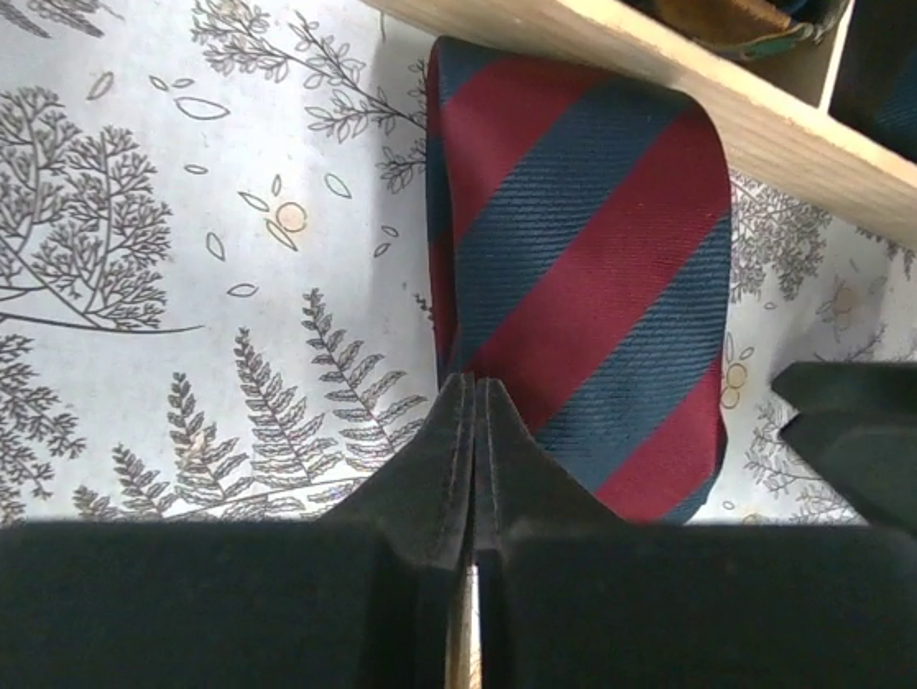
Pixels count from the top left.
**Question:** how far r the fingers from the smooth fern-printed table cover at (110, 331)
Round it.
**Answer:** About 3 in.

